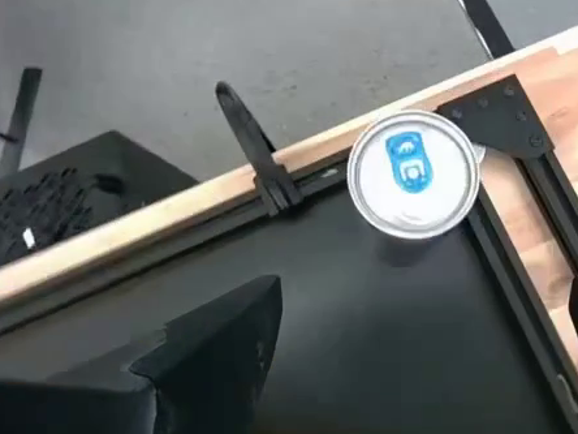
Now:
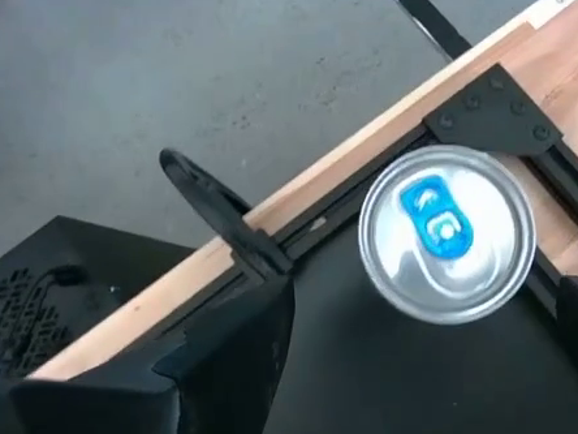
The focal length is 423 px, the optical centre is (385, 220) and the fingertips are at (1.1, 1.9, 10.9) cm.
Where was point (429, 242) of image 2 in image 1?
[398, 178]
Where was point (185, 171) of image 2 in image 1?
[234, 104]
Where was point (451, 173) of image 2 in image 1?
[428, 134]
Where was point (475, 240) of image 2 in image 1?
[432, 184]
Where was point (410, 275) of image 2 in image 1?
[380, 197]
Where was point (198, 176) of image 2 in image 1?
[243, 112]
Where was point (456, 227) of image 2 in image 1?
[421, 172]
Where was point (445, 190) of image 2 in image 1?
[421, 145]
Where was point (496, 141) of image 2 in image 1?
[495, 139]
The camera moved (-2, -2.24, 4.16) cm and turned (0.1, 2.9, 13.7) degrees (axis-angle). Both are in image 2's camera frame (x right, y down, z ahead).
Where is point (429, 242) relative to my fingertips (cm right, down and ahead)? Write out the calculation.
Match in image 1: (398, 178)
Lens distortion: small
Corrected for the turn = (398, 178) rotated by (-0.1, -2.9, -13.7) degrees = (367, 179)
Shift in y = 179 − 242 = -63 px
Pixels from centre = 179 − 220 = -41 px
Depth = (focal length × move down − pixels from centre × move ahead) / shift = (423 × (-2.24) − (-41) × 4.16) / (-63) = (-947.52 − (-170.56)) / (-63) = -776.96 / (-63) = 12.3 cm
Right of the camera = (x − centre x) × depth / focal length = (429 − 385) × 12.3 / 423 = 1.3 cm
Down from the camera = (y − centre y) × depth / focal length = (242 − 220) × 12.3 / 423 = 0.6 cm
From the fingertips = (right, down, depth) − fingertips = (1.3, 0.6, 12.3) − (1.1, 1.9, 10.9) = (0.2, -1.3, 1.4) cm
Between the fingers? no
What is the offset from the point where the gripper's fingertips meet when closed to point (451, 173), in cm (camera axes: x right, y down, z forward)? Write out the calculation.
Match in image 1: (428, 134)
Lens distortion: small
Corrected for the turn = (428, 134) rotated by (-0.1, -2.9, -13.7) degrees = (385, 130)
Shift in x = 385 − 451 = -66 px
Pixels from centre = 385 − 385 = 0 px
Depth = (focal length × move right − pixels from centre × move ahead) / shift = (423 × (-2) − 0 × 4.16) / (-66) = (-846 − 0) / (-66) = -846 / (-66) = 12.8 cm
Right of the camera = (x − centre x) × depth / focal length = (451 − 385) × 12.8 / 423 = 2.0 cm
Down from the camera = (y − centre y) × depth / focal length = (173 − 220) × 12.8 / 423 = -1.4 cm
From the fingertips = (right, down, depth) − fingertips = (2.0, -1.4, 12.8) − (1.1, 1.9, 10.9) = (0.9, -3.3, 1.9) cm
Between the fingers? no
